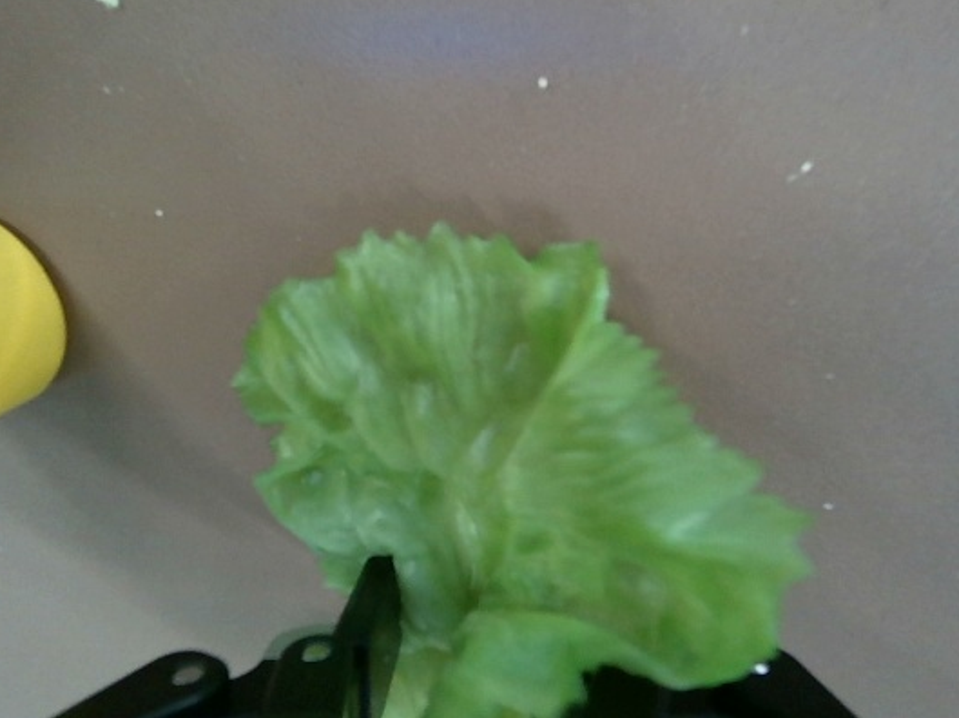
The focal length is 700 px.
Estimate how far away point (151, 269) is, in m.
0.150
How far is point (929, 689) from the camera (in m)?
0.144
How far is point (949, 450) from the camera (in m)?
0.125
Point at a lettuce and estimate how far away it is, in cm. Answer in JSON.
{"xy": [479, 432], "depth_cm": 11.8}
